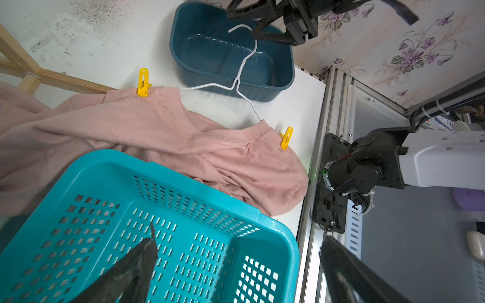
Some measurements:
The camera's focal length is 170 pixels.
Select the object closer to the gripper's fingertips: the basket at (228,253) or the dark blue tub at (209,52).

The basket

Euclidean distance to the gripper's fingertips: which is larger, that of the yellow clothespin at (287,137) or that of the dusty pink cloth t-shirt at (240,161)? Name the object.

The yellow clothespin

